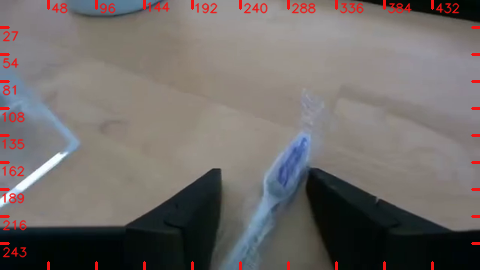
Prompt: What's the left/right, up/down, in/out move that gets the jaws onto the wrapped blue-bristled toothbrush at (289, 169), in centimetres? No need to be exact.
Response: Right 1 centimeter, up 0 centimeters and forward 0 centimeters.

